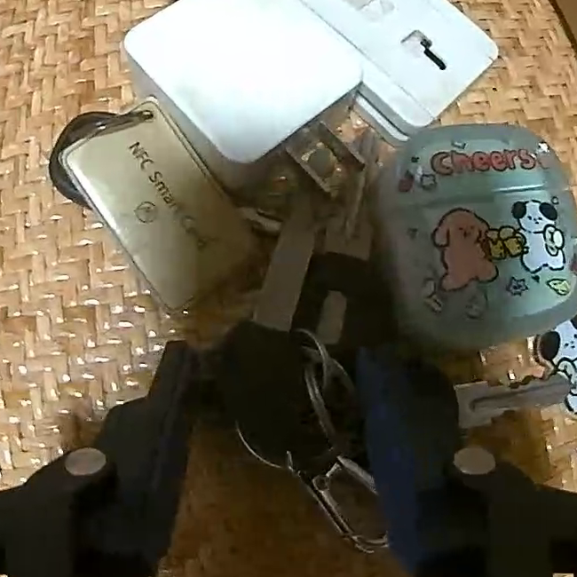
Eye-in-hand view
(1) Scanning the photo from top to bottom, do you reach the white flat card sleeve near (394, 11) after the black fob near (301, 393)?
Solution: no
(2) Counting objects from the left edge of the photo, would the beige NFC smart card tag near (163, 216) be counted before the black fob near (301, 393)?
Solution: yes
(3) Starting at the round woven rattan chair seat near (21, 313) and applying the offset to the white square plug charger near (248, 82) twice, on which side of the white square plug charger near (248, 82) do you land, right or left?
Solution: right
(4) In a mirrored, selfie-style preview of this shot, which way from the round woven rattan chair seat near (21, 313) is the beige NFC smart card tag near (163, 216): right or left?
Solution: left
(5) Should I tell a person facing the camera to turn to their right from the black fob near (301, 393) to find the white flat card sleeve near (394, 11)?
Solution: no
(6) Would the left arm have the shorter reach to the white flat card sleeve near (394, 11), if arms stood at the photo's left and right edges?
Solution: no
